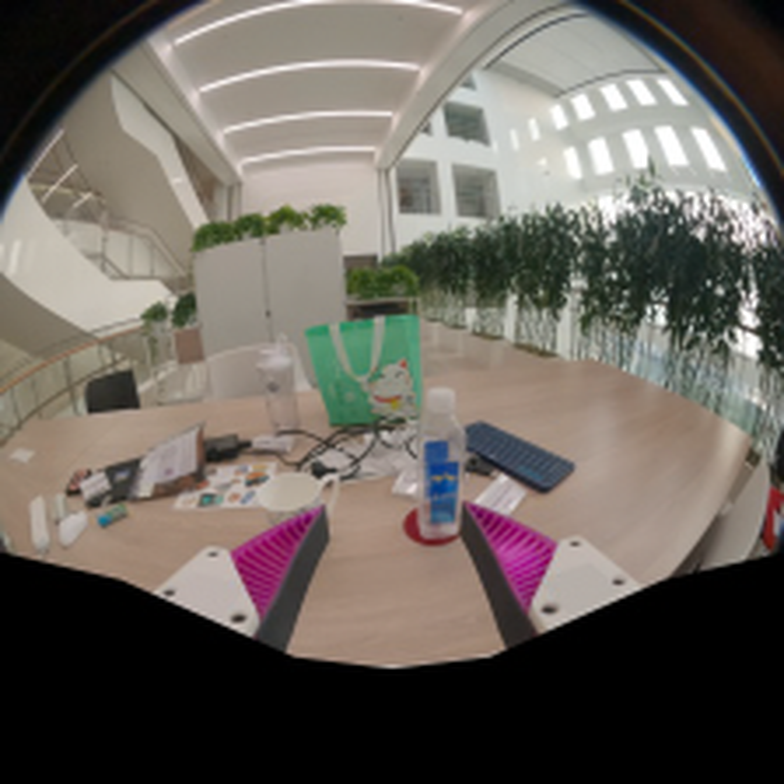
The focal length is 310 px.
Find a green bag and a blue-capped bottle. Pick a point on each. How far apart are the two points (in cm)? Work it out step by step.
Green bag: at (369, 372), depth ≈ 72.1 cm
Blue-capped bottle: at (442, 439), depth ≈ 33.5 cm
Difference across the image ≈ 14.8 cm
Depth difference = 72.1 - 33.5 = 38.6 cm
Total distance = √(difference across the image² + depth difference²) = √(14.8² + 38.6²) = 41.3 cm
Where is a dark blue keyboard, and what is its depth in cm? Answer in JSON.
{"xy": [523, 460], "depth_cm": 54.8}
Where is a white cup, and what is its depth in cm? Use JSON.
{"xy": [285, 495], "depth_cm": 36.2}
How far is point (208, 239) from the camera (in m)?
2.403
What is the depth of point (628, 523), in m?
0.336
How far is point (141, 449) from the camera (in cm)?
63.0
